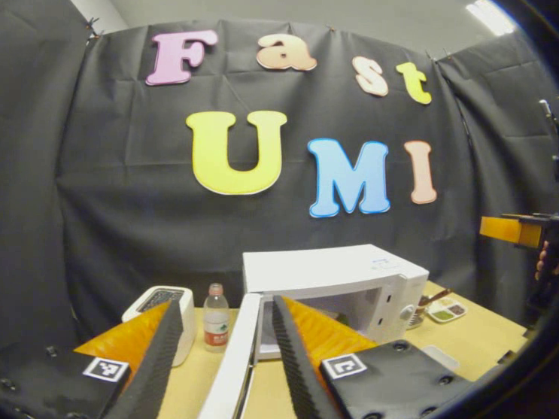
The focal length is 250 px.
From the viewpoint of this photo, the surface at (308, 292) is 45.8 centimetres away.
The direct distance between the surface at (308, 292) and the surface at (373, 145) works out to 75.2 centimetres.
The surface at (284, 48) has a depth from the camera of 85.5 centimetres.
Looking at the surface at (50, 177) and the surface at (94, 76), the one further back is the surface at (94, 76).
The estimated depth of the surface at (373, 145) from the camera is 92.6 centimetres.
